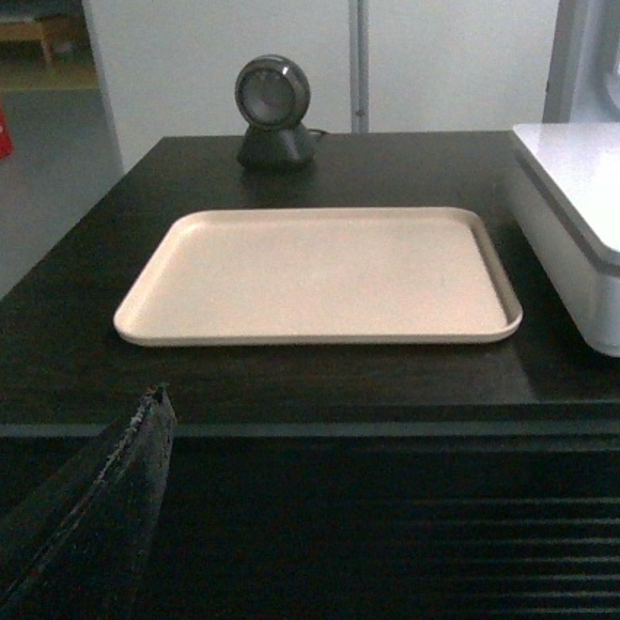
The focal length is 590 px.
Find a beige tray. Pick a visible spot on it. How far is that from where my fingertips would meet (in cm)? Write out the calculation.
Where the fingertips would meet: pixel (409, 415), depth ≈ 10.0 cm
Beige tray: pixel (264, 276), depth ≈ 50.7 cm
Ahead = object depth − fingertip depth = 50.7 − 10.0 = 40.7 cm
Right of the fingertips ≈ -9.0 cm
Down from the fingertips ≈ -2.8 cm
Straight-line distance = √(ahead² + right² + down²) = √(40.7² + (-9.0)² + (-2.8)²) = 41.8 cm
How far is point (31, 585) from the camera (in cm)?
6.4
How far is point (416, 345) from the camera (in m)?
0.417
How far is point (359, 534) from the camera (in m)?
0.397
